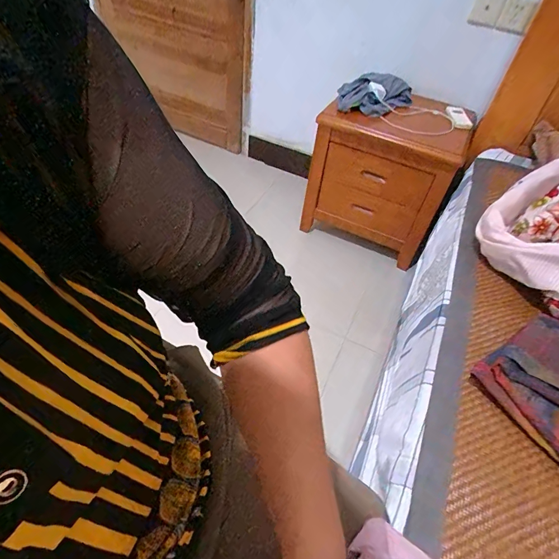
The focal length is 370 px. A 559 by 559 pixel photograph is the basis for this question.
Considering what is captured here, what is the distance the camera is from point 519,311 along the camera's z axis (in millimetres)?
674

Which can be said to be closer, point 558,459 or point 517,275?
point 558,459

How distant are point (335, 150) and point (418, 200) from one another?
14.04 inches

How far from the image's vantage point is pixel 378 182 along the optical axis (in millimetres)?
1319

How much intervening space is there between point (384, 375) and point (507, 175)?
2.280 feet

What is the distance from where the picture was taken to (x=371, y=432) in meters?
0.77

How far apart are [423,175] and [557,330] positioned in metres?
0.76

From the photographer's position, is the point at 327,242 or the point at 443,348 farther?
the point at 327,242

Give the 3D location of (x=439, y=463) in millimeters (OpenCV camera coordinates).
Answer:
(227, 261, 522)

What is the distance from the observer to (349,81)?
1.44m

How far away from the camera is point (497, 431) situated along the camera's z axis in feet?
1.80

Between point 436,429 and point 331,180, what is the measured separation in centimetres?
106.6

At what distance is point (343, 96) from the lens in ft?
4.31

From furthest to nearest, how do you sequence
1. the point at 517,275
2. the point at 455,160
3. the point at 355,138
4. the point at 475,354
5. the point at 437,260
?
1. the point at 355,138
2. the point at 455,160
3. the point at 437,260
4. the point at 517,275
5. the point at 475,354

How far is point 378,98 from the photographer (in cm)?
135.2

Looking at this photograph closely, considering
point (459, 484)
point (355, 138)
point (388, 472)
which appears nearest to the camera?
point (459, 484)

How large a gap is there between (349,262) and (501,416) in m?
1.12

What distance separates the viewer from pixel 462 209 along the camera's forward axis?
3.138ft

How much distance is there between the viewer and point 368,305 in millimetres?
1666

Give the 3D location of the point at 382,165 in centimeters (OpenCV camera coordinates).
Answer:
(35.5, -39.4, 126.5)

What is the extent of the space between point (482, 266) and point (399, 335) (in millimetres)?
245

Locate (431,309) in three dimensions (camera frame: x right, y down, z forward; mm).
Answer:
(333, 67, 804)

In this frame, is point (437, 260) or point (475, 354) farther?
point (437, 260)
